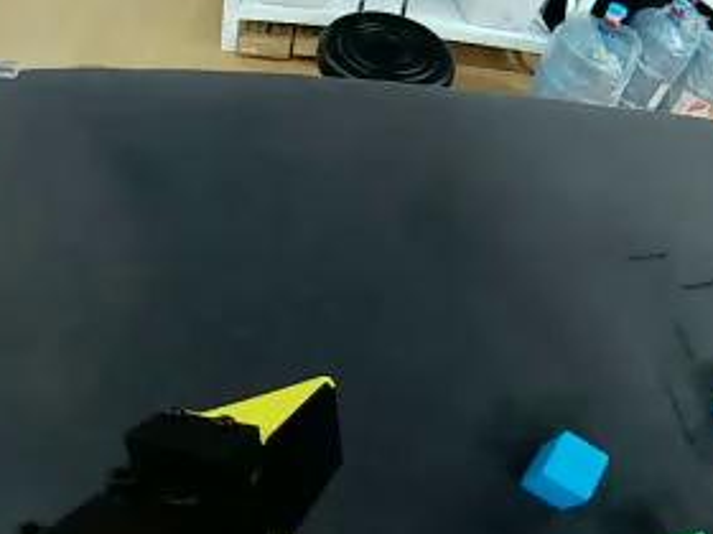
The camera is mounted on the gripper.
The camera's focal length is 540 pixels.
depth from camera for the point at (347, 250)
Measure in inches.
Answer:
13.2 inches.
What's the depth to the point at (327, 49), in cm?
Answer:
109.5 centimetres.
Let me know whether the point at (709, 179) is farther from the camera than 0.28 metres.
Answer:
Yes.
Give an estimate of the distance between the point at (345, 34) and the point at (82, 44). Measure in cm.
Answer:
98.1 centimetres.
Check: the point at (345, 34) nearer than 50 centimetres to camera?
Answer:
No.
